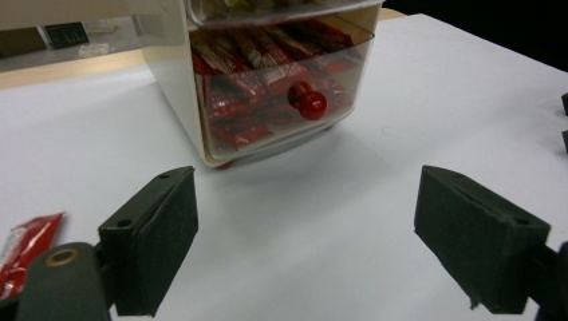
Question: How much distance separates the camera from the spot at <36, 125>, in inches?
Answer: 9.0 in

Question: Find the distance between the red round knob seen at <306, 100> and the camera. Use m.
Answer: 0.170 m

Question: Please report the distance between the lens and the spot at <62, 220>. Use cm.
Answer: 17.0 cm

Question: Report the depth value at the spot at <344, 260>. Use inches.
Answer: 6.4 in

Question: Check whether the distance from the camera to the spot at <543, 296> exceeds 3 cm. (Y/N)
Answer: Y

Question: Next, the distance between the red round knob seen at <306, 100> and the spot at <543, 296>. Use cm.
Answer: 13.3 cm

